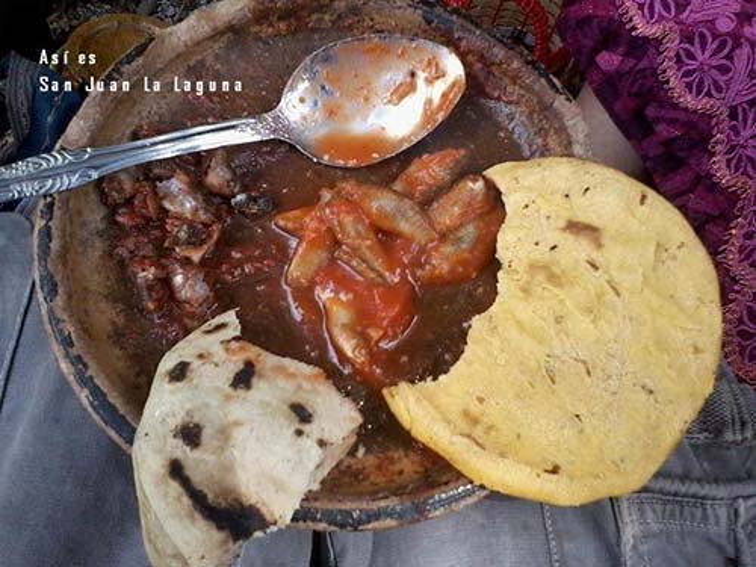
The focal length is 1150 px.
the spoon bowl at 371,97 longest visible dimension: 6.9 cm
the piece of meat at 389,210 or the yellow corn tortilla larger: the yellow corn tortilla
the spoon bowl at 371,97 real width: 4.7 cm
